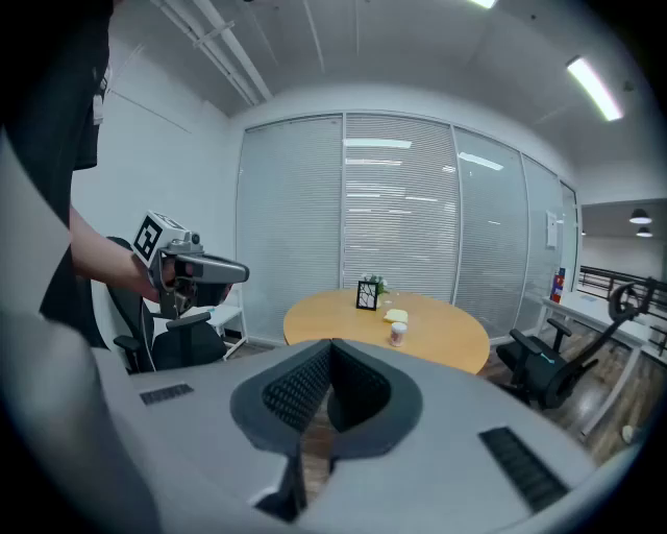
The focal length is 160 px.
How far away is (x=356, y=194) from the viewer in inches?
51.87

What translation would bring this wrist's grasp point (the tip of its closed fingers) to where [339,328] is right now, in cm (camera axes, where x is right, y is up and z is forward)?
(2.9, -22.0, 53.7)

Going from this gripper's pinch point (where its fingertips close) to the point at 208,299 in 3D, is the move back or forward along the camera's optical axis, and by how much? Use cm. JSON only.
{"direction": "forward", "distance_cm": 11.8}

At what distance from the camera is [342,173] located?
130.8cm

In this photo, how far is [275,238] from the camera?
1.433m

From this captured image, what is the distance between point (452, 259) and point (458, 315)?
2.586 ft

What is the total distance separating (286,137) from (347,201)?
0.965 metres

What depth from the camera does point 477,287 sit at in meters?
1.267

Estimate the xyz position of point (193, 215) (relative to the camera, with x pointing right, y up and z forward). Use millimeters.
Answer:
(-1192, 412, 1042)

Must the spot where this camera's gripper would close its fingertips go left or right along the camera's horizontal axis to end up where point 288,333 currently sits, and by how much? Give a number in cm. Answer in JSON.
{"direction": "left", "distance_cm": 17.5}

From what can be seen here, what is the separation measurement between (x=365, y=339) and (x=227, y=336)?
74.44 inches

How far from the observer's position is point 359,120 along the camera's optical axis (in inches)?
47.96

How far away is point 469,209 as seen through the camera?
47.13 inches

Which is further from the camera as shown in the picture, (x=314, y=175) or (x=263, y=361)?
(x=314, y=175)

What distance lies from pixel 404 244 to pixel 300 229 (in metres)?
0.946

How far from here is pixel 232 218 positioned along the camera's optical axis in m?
1.437

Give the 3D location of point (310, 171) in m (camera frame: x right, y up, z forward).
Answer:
(-0.223, 0.860, 1.336)

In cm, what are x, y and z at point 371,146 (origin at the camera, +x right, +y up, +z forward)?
(34.9, 109.1, 124.6)

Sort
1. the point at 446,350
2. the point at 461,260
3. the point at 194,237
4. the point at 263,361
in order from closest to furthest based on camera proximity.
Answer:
the point at 263,361 < the point at 194,237 < the point at 446,350 < the point at 461,260

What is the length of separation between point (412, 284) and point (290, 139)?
185.3 cm

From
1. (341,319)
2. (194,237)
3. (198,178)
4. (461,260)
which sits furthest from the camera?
(461,260)

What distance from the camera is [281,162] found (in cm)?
135.3

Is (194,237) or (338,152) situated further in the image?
(338,152)

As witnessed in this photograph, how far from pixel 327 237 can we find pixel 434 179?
1.139 m

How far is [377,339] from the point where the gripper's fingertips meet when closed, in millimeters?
537

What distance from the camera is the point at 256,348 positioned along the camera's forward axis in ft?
4.927

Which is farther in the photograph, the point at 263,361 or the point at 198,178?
the point at 198,178
